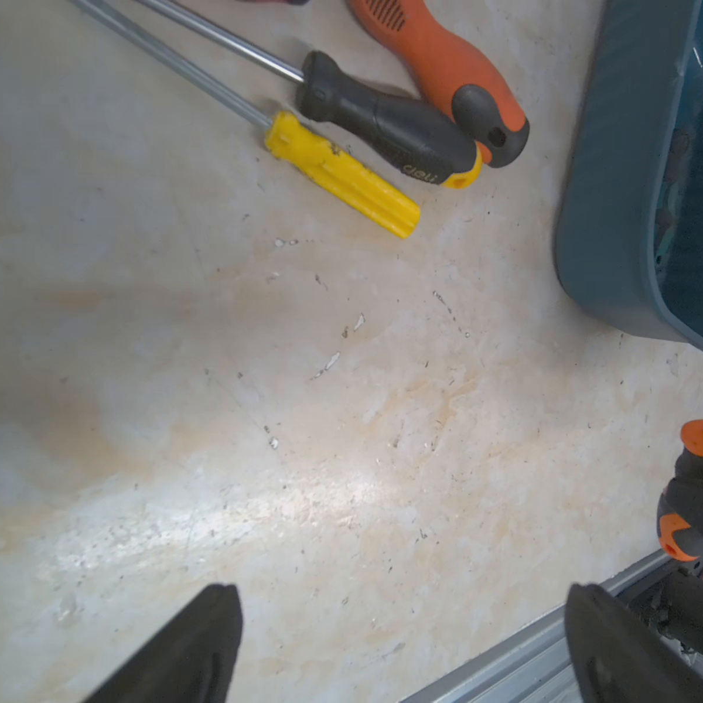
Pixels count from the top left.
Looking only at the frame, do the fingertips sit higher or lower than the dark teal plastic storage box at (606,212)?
lower
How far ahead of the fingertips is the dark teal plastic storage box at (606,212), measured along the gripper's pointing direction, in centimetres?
17.1 cm
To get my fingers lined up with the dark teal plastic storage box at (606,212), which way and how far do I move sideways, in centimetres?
12.2 cm right
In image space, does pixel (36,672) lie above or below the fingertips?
below
